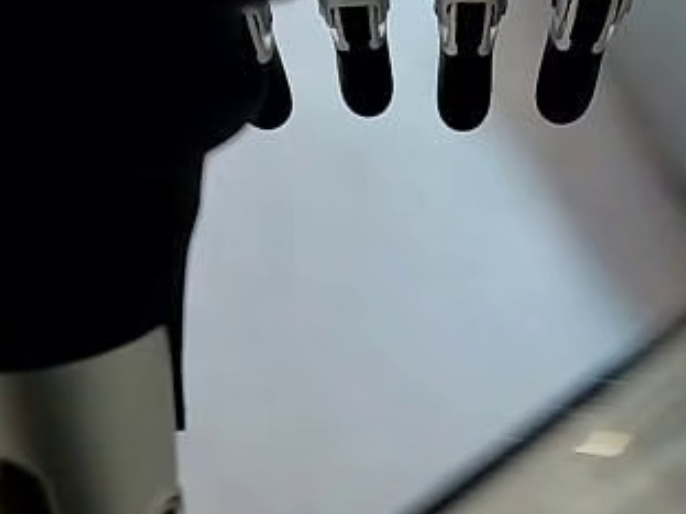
Would you say the spot at (590, 49) or the spot at (214, 493) is farther from the camera?

the spot at (214, 493)

Depth of the spot at (284, 367) from the viewer? No need to be exact.

116 cm

I want to know how far the spot at (214, 493) is from the spot at (590, 49). No need to be exact.

113 cm

In the actual world, the spot at (412, 244) is how far from the spot at (291, 372)? No need to be exact.

30 cm

At what distance from the camera does the spot at (291, 372) appear? No need to be exact.

117 cm

What distance separates the spot at (284, 367) from the spot at (196, 444)? No need to be exact.

19 cm

